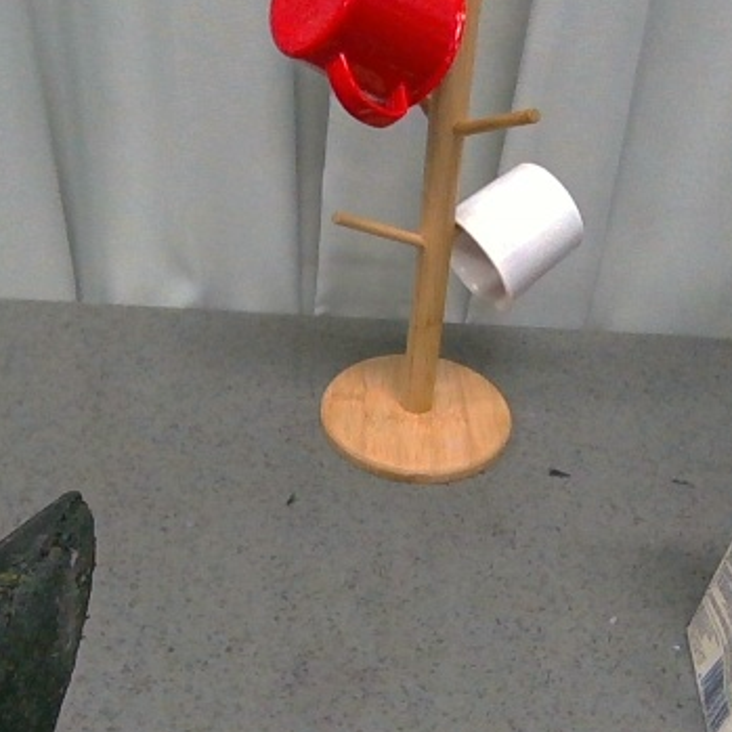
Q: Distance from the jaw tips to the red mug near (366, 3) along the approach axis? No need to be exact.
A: 32 cm
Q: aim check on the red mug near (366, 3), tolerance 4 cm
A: Yes
